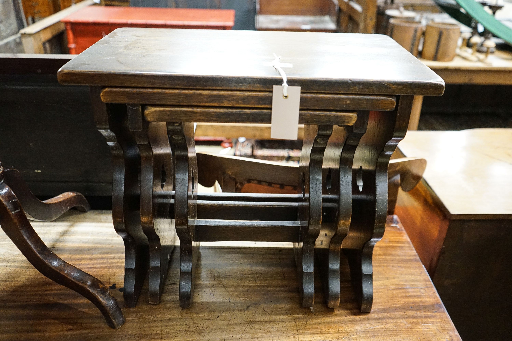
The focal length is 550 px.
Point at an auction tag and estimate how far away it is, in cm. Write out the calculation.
Pixel: (285, 113)
Endpoints: (283, 139), (288, 86)
Apparent size = √((288 − 283)² + (139 − 86)²) = 53 px
Actual size ≈ 7.3 cm
Depth = focal length × actual size ÷ apparent size = 550 × 7.3 ÷ 53 = 75.8 cm
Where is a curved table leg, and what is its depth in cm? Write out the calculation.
Pixel: (371, 195)
Endpoints: (361, 310), (399, 97)
Apparent size = √((399 − 361)² + (310 − 97)²) = 216 px
Actual size ≈ 35.6 cm
Depth = focal length × actual size ÷ apparent size = 550 × 35.6 ÷ 216 = 90.6 cm
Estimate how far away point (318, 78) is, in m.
0.741
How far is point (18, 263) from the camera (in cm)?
102.2
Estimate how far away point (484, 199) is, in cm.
112.1
